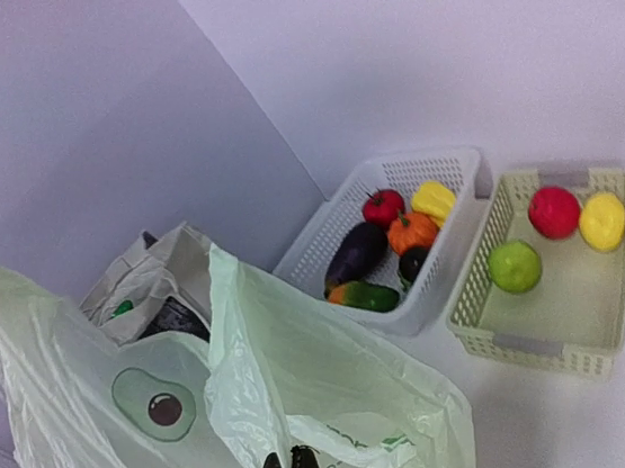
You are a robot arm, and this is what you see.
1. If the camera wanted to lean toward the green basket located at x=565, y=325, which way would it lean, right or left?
right
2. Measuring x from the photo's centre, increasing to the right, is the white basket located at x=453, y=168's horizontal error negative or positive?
positive
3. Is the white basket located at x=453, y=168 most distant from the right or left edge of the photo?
left
